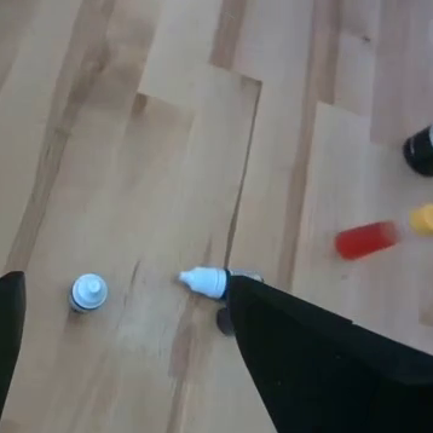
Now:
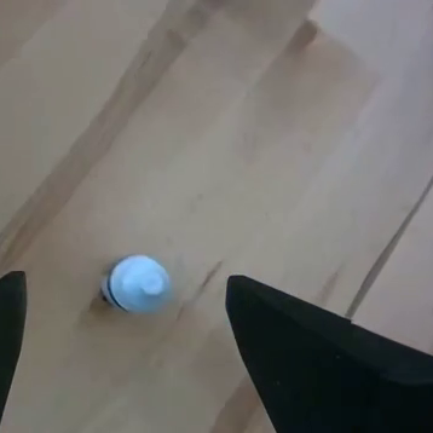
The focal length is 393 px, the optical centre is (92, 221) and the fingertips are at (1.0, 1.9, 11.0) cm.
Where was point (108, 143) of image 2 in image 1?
[43, 211]
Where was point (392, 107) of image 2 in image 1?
[206, 130]
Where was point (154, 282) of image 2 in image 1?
[95, 285]
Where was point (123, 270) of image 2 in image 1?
[78, 286]
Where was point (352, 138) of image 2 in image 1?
[189, 157]
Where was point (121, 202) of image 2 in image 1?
[64, 244]
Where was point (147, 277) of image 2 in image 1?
[91, 284]
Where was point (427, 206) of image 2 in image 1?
[247, 183]
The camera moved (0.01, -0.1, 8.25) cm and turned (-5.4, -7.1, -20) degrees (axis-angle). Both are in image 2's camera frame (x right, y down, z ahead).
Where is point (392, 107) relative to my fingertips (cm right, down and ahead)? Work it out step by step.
Same point in image 1: (206, 130)
Lens distortion: small
With the camera's turn undone = (206, 130) rotated by (5.4, 7.1, 20) degrees = (297, 142)
Parallax in x = 297 - 392 = -95 px
Pixels from centre = 297 - 92 = 205 px
Depth = (focal length * move right - pixels from centre * move ahead) / parallax = (393 * 0.01 - 205 * 8.25) / (-95) = (3.93 - 1691.25) / (-95) = -1687.32 / (-95) = 17.8 cm
Right of the camera ~ 13.8 cm
Down from the camera ~ -5.3 cm
Offset = (right, down, depth) - fingertips = (13.8, -5.3, 17.8) - (1.0, 1.9, 11.0) = (12.8, -7.2, 6.8) cm
Between the fingers? no
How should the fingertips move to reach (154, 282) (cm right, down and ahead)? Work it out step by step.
Same point in image 1: (95, 285)
Lens distortion: small
With the camera's turn undone = (95, 285) rotated by (5.4, 7.1, 20) degrees = (127, 254)
Parallax in y = 254 - 282 = -28 px
Pixels from centre = 254 - 221 = 33 px
Depth = (focal length * move down - pixels from centre * move ahead) / parallax = (393 * (-0.1) - 33 * 8.25) / (-28) = (-39.3 - 272.25) / (-28) = -311.55 / (-28) = 11.1 cm
Right of the camera = (x - centre x) * depth / focal length = (154 - 92) * 11.1 / 393 = 1.8 cm
Down from the camera = (y - centre y) * depth / focal length = (282 - 221) * 11.1 / 393 = 1.7 cm
Offset = (right, down, depth) - fingertips = (1.8, 1.7, 11.1) - (1.0, 1.9, 11.0) = (0.8, -0.2, 0.1) cm
Between the fingers? yes
